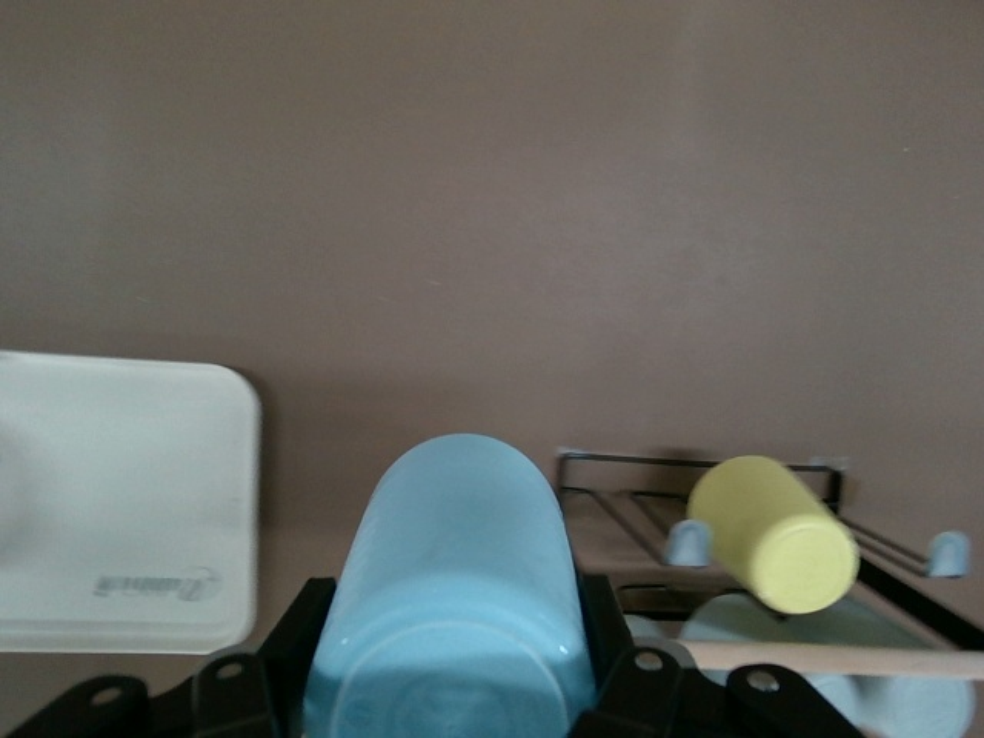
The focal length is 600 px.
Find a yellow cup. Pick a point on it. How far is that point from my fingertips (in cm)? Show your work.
Where the fingertips would meet: at (459, 600), depth: about 16.4 cm
Yellow cup: at (777, 538), depth: about 32.5 cm
Forward = object depth - fingertip depth = 32.5 - 16.4 = 16.1 cm
Right of the fingertips: about 16.4 cm
Down from the fingertips: about 2.7 cm
Straight-line distance = sqrt(forward^2 + right^2 + down^2) = sqrt(16.1^2 + 16.4^2 + 2.7^2) = 23.1 cm
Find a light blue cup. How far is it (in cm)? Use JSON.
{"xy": [452, 637], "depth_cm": 11.7}
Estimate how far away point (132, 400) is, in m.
0.43
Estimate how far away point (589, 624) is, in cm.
13.3
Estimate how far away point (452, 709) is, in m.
0.12
